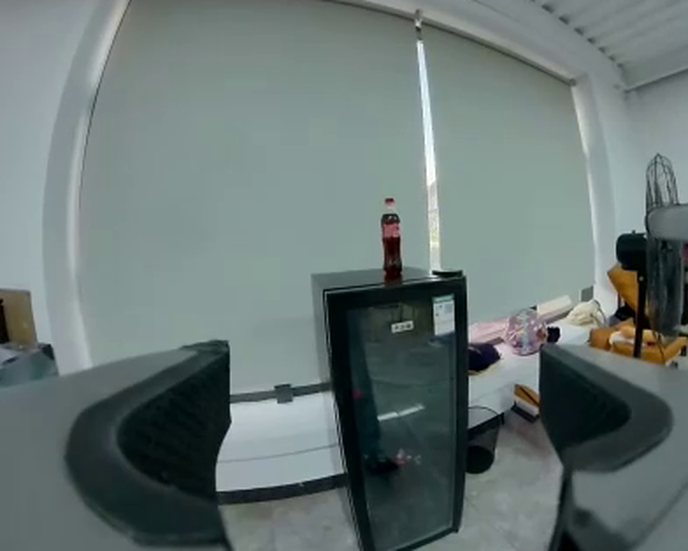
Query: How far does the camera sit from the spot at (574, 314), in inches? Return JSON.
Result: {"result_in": 63.1}
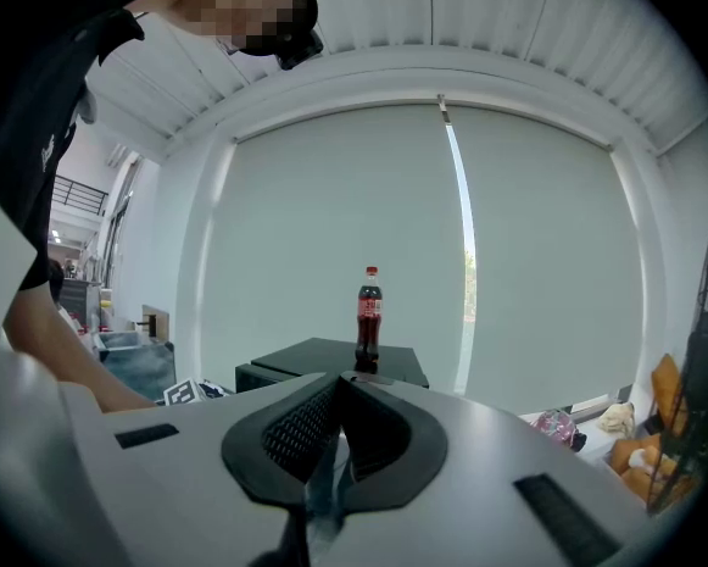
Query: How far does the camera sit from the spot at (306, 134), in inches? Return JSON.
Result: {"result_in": 42.3}
